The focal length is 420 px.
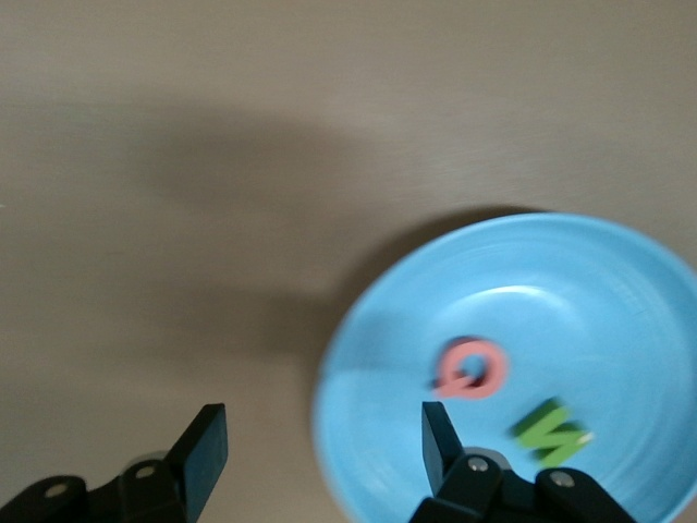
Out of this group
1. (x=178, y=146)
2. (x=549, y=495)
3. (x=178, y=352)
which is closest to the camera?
(x=549, y=495)

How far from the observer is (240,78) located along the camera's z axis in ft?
0.623

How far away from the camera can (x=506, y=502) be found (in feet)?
0.331

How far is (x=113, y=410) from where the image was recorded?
8.85 inches

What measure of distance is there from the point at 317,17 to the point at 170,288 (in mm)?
145

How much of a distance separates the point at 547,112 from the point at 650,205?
69 millimetres

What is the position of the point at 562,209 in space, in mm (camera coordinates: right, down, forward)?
(102, -26, 203)

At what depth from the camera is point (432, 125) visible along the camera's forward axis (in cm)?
19.4

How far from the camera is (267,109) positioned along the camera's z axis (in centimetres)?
19.3

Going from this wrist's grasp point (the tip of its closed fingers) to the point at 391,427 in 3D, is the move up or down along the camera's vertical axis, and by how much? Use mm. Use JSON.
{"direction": "down", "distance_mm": 26}

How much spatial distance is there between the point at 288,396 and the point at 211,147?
0.131m

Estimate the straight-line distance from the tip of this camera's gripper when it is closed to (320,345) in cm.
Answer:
5.7

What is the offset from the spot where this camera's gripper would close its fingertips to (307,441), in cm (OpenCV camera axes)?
(-1.3, 3.8, 6.6)

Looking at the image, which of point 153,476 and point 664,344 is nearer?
point 153,476

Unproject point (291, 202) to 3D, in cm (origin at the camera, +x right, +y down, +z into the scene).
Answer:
(-2.9, -2.9, 20.2)

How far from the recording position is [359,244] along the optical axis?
206 millimetres

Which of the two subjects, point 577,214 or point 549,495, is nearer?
point 549,495

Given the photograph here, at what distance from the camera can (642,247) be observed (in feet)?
0.607

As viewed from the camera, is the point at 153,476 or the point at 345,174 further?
the point at 345,174

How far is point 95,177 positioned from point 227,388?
0.123 metres

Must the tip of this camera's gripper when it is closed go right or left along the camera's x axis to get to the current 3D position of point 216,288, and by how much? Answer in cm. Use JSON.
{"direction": "left", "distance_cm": 5.7}

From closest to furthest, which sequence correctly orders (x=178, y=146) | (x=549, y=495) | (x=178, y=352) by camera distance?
(x=549, y=495) < (x=178, y=146) < (x=178, y=352)

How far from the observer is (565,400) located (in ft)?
0.719

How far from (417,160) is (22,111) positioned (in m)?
0.184

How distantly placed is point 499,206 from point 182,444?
16.6 centimetres

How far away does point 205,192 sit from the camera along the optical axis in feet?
0.658

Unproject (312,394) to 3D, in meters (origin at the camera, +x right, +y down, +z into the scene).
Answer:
(-0.021, 0.070, 0.224)
